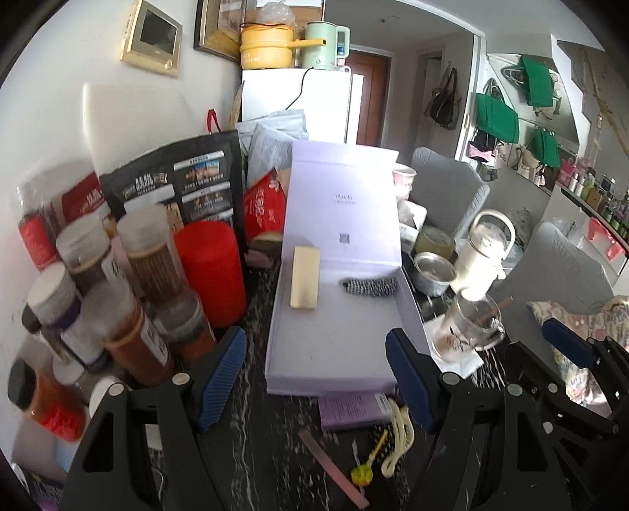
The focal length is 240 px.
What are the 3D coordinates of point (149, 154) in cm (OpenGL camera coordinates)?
(-24.2, 16.4, -26.8)

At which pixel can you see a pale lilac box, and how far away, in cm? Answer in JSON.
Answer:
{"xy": [346, 346], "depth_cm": 35.6}

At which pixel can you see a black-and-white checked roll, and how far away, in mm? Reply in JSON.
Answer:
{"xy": [369, 285], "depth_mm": 436}

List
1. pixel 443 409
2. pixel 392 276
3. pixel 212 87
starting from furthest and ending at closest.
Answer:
pixel 212 87 → pixel 392 276 → pixel 443 409

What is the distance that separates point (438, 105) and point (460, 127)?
1.263 feet

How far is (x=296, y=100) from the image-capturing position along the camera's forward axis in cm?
80.5

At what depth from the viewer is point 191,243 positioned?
29.0 centimetres

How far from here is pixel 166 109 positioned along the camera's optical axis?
0.39 m

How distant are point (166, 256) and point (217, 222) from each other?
13.2cm

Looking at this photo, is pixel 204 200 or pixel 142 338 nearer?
pixel 142 338

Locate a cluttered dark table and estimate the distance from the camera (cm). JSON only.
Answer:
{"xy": [259, 451], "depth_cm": 22.6}

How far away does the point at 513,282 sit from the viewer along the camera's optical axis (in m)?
0.51

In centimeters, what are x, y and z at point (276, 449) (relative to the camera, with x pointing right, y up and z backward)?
(-4.5, -22.7, -23.1)

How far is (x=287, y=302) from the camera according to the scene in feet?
1.35

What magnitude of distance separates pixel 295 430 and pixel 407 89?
3.55m

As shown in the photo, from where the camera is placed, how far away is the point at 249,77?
0.73m

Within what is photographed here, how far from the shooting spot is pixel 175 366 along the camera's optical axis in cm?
22.8

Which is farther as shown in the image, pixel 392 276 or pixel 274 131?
pixel 274 131

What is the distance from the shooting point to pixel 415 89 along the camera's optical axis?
222.0 centimetres

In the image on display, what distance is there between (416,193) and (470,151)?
1.21 m

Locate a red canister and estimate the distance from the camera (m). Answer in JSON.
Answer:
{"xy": [212, 271], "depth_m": 0.295}

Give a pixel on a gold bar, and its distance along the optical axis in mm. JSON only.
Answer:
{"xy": [304, 277], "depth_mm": 385}

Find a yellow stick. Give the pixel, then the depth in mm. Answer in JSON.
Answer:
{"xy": [379, 443], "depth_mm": 220}
